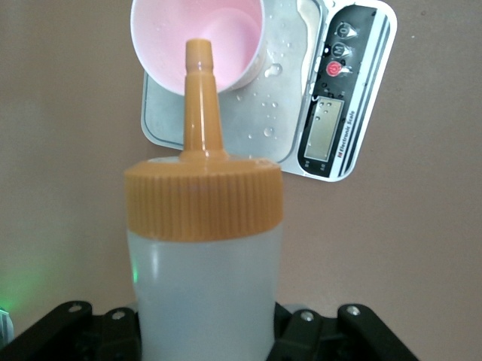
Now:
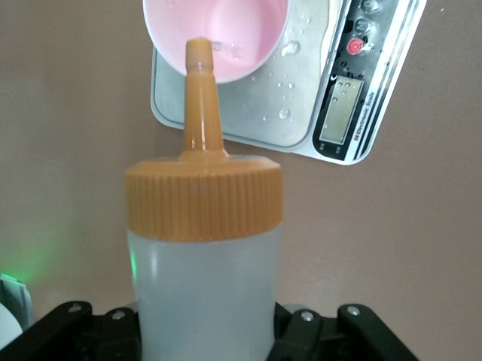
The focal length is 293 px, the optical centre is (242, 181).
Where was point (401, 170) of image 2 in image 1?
[386, 187]
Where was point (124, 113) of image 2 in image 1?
[117, 134]
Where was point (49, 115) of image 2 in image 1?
[44, 137]
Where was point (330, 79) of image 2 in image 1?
[312, 99]
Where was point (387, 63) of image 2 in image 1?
[365, 84]
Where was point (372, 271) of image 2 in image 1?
[363, 291]
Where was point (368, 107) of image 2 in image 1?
[349, 125]
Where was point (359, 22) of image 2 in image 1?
[336, 46]
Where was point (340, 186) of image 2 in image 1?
[327, 204]
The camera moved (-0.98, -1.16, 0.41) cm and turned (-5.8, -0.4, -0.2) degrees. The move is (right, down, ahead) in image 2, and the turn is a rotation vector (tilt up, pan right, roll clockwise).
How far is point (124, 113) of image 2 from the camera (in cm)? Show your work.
Same point in image 1: (117, 134)
Lens distortion: small
With the camera's turn undone = (117, 134) rotated by (5.8, 0.4, 0.2) degrees = (117, 103)
Disparity in y = 103 − 113 = -10 px
Pixels from centre = 103 − 181 = -78 px
Depth = (focal length × move down − pixels from centre × move ahead) ÷ disparity = (293 × (-1.16) − (-78) × 0.41) ÷ (-10) = (-339.88 − (-31.98)) ÷ (-10) = -307.9 ÷ (-10) = 30.8 cm
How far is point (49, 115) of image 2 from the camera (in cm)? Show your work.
Same point in image 1: (44, 137)
Lens distortion: small
With the camera's turn undone = (44, 137) rotated by (5.8, 0.4, 0.2) degrees = (43, 106)
Disparity in y = 106 − 115 = -9 px, too small to triangulate
Depth by eye ≈ 33.0 cm
